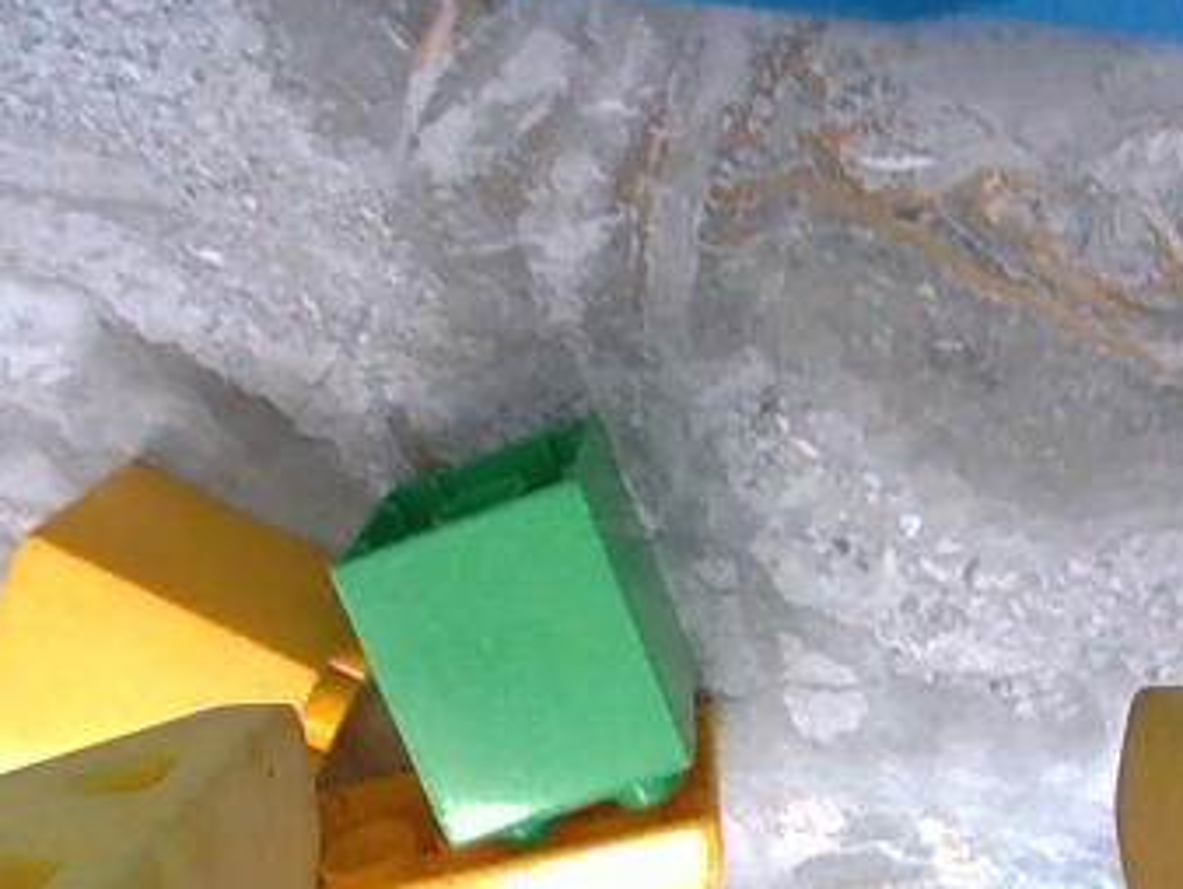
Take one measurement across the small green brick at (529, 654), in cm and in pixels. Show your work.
Physical size: about 4.8 cm
Opposite edges: (455, 469), (589, 804)
Size in pixels = sqrt((589 - 455)^2 + (804 - 469)^2) = 361 px
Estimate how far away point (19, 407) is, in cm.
18.9
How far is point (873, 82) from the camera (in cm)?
18.5
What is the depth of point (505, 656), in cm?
16.1
